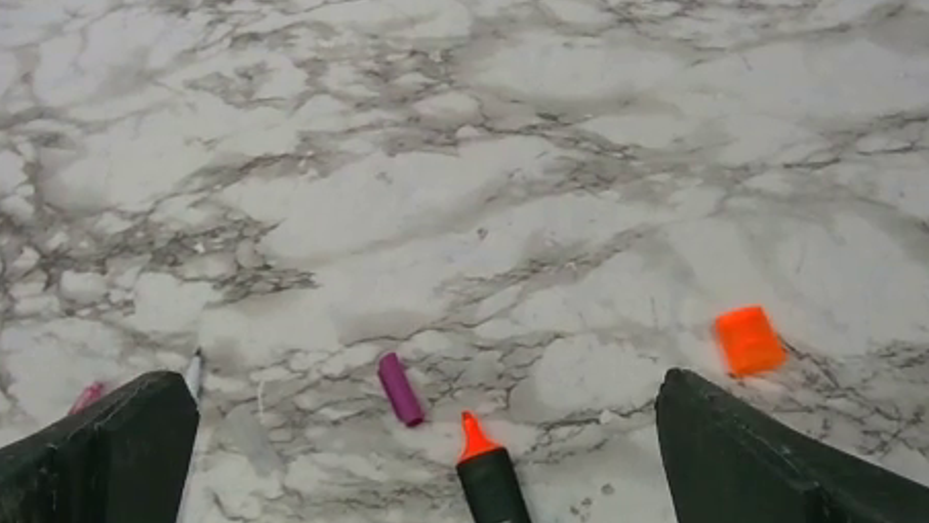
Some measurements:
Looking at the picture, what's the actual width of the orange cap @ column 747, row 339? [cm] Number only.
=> 2.9
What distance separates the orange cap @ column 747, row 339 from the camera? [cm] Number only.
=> 40.3
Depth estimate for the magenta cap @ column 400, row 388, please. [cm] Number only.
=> 43.4
